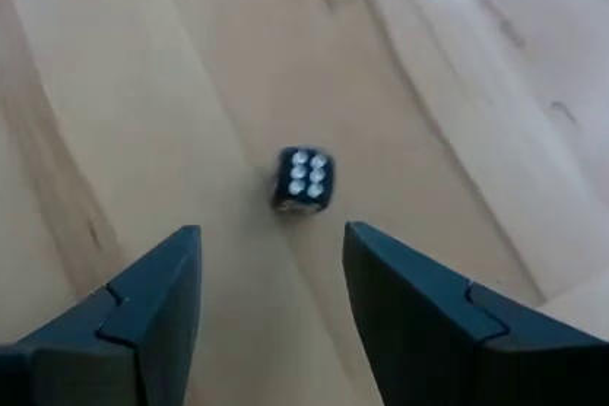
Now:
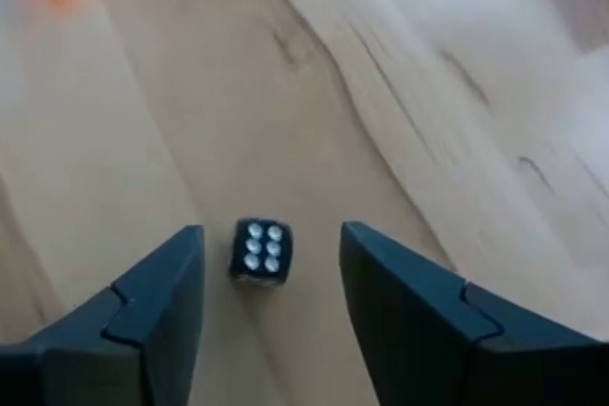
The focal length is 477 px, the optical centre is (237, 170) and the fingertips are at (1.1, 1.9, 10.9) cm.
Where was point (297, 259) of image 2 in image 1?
[337, 190]
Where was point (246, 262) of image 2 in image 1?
[290, 188]
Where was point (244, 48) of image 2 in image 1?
out of view
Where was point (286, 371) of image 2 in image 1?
[326, 295]
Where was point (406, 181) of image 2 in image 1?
[442, 121]
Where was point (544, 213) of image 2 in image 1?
[573, 155]
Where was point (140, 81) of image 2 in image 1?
[184, 18]
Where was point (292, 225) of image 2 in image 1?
[334, 156]
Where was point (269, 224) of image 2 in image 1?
[314, 152]
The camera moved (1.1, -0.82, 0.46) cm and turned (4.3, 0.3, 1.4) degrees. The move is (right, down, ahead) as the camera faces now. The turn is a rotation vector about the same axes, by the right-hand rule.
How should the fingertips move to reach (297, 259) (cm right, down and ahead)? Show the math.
In image 1: (337, 190)
Lens distortion: small
Corrected for the turn = (337, 190) rotated by (-4.3, -0.3, -1.4) degrees = (336, 224)
Shift in x = 336 - 297 = 39 px
Pixels from centre = 336 - 237 = 99 px
Depth = (focal length * move right - pixels from centre * move ahead) / shift = (477 * 1.1 - 99 * 0.46) / 39 = (524.7 - 45.54) / 39 = 479.16 / 39 = 12.3 cm
Right of the camera = (x - centre x) * depth / focal length = (297 - 237) * 12.3 / 477 = 1.5 cm
Down from the camera = (y - centre y) * depth / focal length = (259 - 170) * 12.3 / 477 = 2.3 cm
From the fingertips = (right, down, depth) - fingertips = (1.5, 2.3, 12.3) - (1.1, 1.9, 10.9) = (0.4, 0.4, 1.4) cm
Between the fingers? maybe
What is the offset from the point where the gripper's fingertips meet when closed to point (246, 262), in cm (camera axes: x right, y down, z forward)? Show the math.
In image 1: (290, 188)
Lens distortion: small
Corrected for the turn = (290, 188) rotated by (-4.3, -0.3, -1.4) degrees = (289, 223)
Shift in x = 289 - 246 = 43 px
Pixels from centre = 289 - 237 = 52 px
Depth = (focal length * move right - pixels from centre * move ahead) / shift = (477 * 1.1 - 52 * 0.46) / 43 = (524.7 - 23.92) / 43 = 500.78 / 43 = 11.6 cm
Right of the camera = (x - centre x) * depth / focal length = (246 - 237) * 11.6 / 477 = 0.2 cm
Down from the camera = (y - centre y) * depth / focal length = (262 - 170) * 11.6 / 477 = 2.2 cm
From the fingertips = (right, down, depth) - fingertips = (0.2, 2.2, 11.6) - (1.1, 1.9, 10.9) = (-0.9, 0.3, 0.7) cm
Between the fingers? maybe
